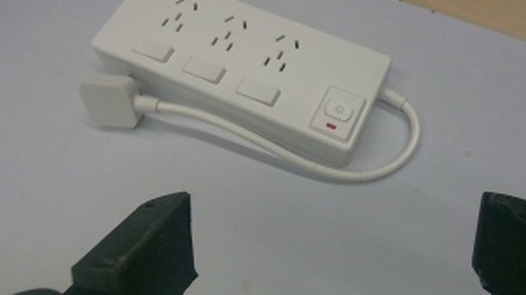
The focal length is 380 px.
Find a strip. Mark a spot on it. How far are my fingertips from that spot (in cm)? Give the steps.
Where the fingertips would meet: at (328, 218), depth ≈ 11.2 cm
Strip: at (247, 63), depth ≈ 27.5 cm
Forward = object depth − fingertip depth = 27.5 − 11.2 = 16.3 cm
Right of the fingertips ≈ -4.5 cm
Down from the fingertips ≈ -10.1 cm
Total distance = √(forward² + right² + down²) = √(16.3² + (-4.5)² + (-10.1)²) = 19.7 cm
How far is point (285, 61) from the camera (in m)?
0.28
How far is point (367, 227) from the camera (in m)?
0.26
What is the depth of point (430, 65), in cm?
30.3
